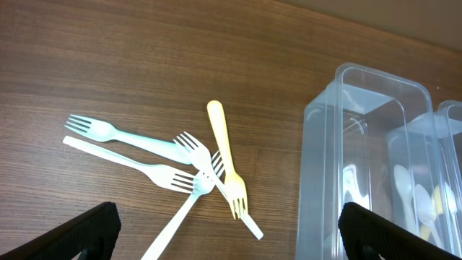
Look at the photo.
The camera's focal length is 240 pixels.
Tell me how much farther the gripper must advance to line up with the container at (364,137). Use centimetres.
26.0 cm.

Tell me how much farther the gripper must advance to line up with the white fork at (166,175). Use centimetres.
16.4 cm.

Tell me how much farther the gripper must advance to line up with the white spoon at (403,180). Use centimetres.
20.4 cm.

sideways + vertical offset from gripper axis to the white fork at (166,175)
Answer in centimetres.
Left 7.9 cm / down 10.5 cm.

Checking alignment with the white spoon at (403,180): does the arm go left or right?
Right.

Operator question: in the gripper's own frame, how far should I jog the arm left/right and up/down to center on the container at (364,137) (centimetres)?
Right 21.4 cm / down 10.2 cm.

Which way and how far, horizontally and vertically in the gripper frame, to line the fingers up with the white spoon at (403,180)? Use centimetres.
Right 25.3 cm / down 14.4 cm.

